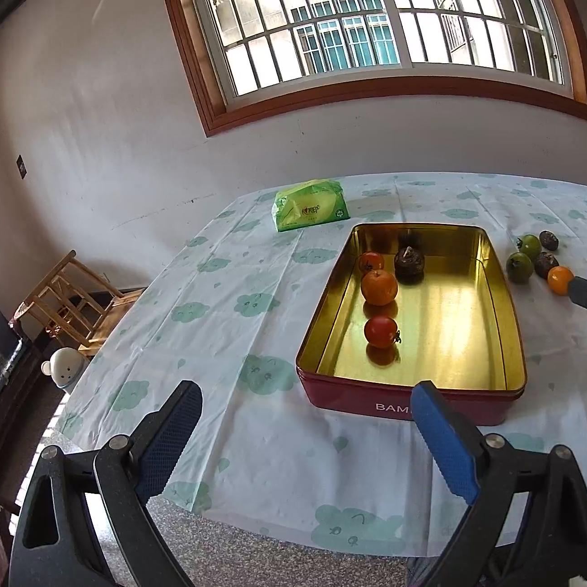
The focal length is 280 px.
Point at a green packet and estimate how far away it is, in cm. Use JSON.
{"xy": [311, 202], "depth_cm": 47.3}
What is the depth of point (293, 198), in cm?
47.3
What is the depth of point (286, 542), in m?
0.14
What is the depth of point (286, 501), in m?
0.17
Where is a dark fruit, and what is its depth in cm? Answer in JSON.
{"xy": [539, 267], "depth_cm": 26.3}
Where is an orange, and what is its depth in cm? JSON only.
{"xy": [379, 286], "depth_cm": 28.4}
